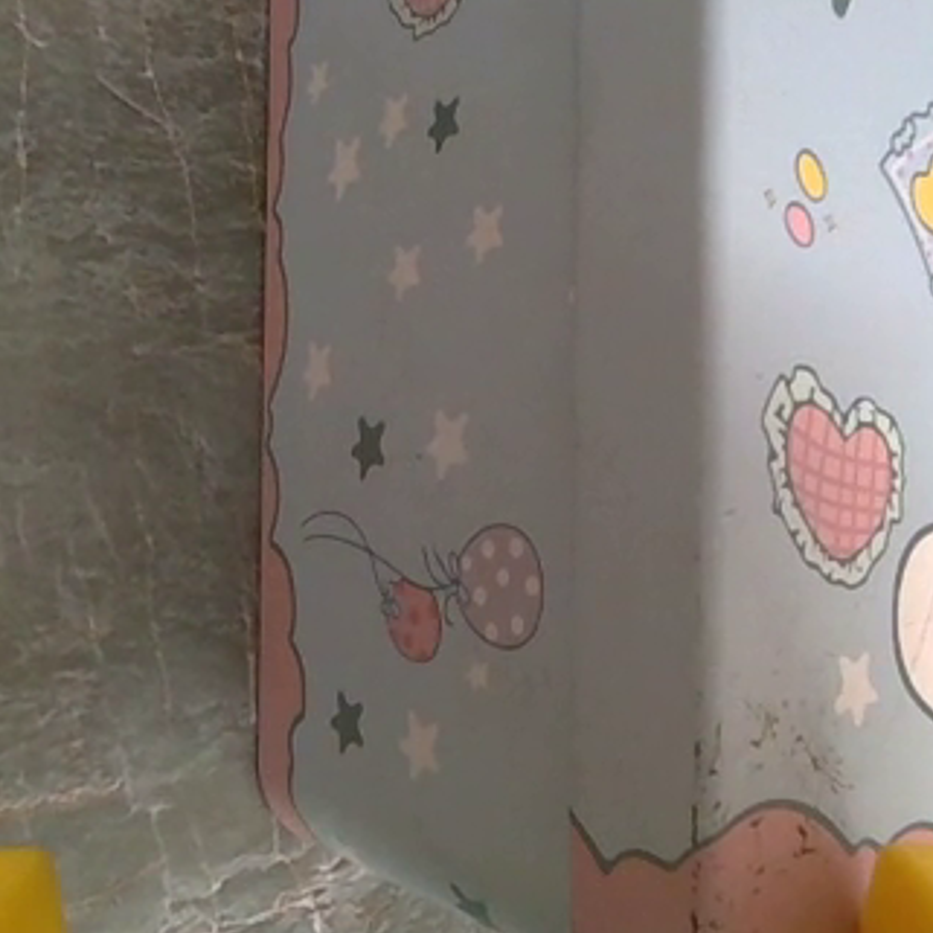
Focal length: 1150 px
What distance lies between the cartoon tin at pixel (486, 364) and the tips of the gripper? 4.6 centimeters
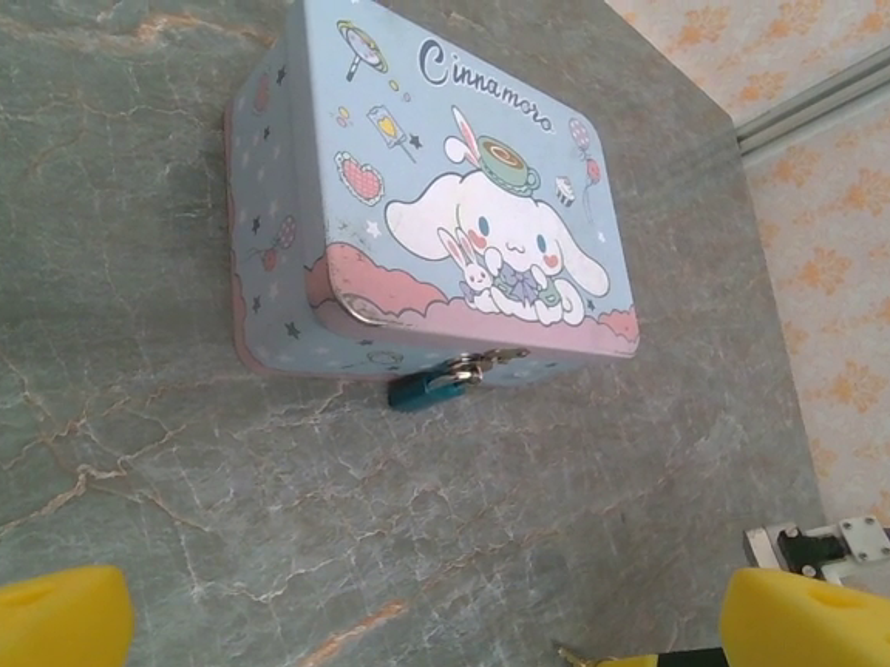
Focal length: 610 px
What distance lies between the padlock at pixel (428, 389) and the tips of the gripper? 16.9 centimeters
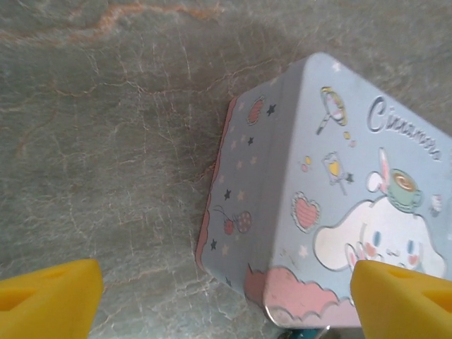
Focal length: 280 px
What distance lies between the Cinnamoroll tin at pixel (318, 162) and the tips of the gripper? 6.9 centimeters
